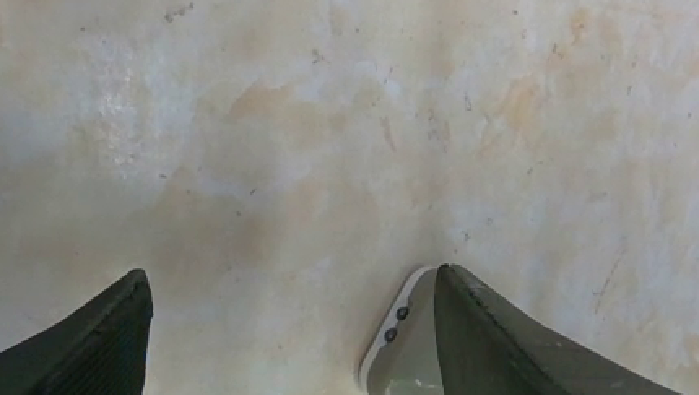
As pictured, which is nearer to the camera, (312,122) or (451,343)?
(451,343)

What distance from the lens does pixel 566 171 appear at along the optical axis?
0.294 m

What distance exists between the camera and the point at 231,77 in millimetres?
184

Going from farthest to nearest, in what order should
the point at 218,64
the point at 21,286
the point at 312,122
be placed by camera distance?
the point at 312,122, the point at 218,64, the point at 21,286

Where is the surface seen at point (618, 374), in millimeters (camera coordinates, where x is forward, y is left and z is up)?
(95, -35, -23)

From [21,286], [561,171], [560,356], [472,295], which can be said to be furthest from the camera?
[561,171]

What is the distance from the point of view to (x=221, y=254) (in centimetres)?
19.0

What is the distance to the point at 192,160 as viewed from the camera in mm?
180

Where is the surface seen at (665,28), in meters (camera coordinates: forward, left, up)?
(0.331, -0.144, 0.078)

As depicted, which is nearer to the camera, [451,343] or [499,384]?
[499,384]

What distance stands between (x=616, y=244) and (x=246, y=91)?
8.32 inches

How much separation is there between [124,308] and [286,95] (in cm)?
9.5

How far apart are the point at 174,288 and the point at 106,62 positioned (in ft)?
0.198

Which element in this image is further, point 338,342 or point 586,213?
point 586,213

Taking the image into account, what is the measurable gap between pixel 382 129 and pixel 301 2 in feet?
0.160

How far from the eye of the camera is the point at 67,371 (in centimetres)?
8.7

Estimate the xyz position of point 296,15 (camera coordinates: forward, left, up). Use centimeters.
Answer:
(19.5, 1.5, 5.1)

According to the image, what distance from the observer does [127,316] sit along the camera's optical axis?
11.8 centimetres

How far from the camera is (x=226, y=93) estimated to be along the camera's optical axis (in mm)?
184

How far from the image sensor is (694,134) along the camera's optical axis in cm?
36.6

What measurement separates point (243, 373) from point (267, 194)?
0.052 m

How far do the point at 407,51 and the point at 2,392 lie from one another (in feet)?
0.565

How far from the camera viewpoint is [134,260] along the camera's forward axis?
173 millimetres
